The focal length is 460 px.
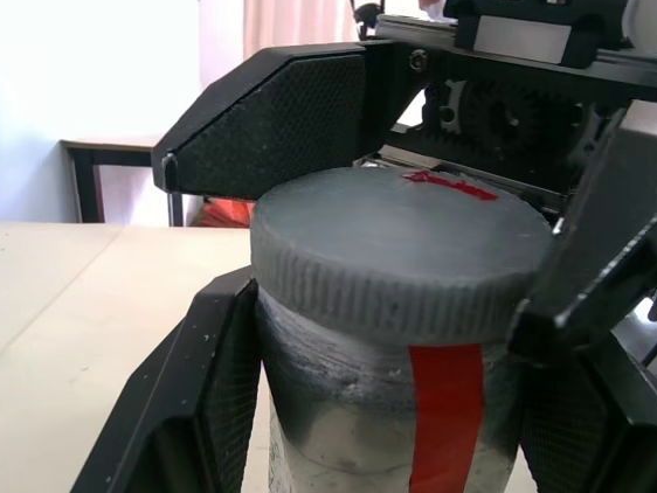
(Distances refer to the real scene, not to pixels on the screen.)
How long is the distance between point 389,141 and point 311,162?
4.4 cm

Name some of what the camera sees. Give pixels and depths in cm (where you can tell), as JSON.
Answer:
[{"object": "jar", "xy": [382, 436], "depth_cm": 6.8}, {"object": "lid", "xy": [399, 257]}]

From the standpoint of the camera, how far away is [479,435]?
2.73 inches

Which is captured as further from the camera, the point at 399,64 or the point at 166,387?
the point at 399,64

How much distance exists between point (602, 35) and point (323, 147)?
0.063 meters

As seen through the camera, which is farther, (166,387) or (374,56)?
(374,56)

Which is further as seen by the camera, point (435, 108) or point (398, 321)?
point (435, 108)

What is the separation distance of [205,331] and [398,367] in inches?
1.18

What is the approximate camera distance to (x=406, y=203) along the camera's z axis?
0.256ft

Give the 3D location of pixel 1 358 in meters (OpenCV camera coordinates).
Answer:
(-0.240, 0.082, 0.342)

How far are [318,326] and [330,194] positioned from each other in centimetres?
2.3

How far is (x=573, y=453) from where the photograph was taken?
0.210ft

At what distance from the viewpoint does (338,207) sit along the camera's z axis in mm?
74

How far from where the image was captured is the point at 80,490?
0.183 feet

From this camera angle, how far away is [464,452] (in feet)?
0.230

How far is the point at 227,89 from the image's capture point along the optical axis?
2.98 inches

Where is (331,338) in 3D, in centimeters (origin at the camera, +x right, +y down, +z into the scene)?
(0.0, 1.3, 6.5)

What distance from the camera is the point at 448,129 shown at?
0.123m
